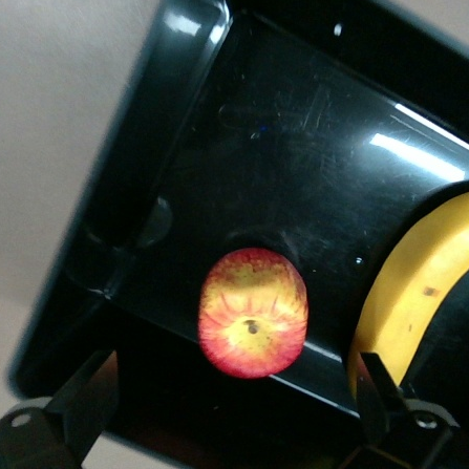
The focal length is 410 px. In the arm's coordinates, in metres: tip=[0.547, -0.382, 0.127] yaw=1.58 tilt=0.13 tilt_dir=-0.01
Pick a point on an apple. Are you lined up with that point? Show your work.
Apple: at (253, 308)
Where the gripper would land: (244, 310)
Error right in the picture ≈ 0.005 m
Error up in the picture ≈ 0.001 m
Picture right, in the arm's axes = (cos(yaw), sin(yaw)) = (cos(1.58), sin(1.58)) = (-0.009, 1.000)
Picture up, in the arm's axes = (-sin(yaw), cos(yaw)) = (-1.000, -0.009)
Move = error right × picture right + error up × picture up = 0.005 × (-0.009, 1.000) + 0.001 × (-1.000, -0.009) = (-0.001, 0.005) m
Goal = tip + move = (0.547, -0.382) + (-0.001, 0.005) = (0.546, -0.377) m
Length of the move = √((-0.001)² + 0.005²) = 0.005 m
Lined up (within 0.02 m)? 0.005 < 0.02, so yes
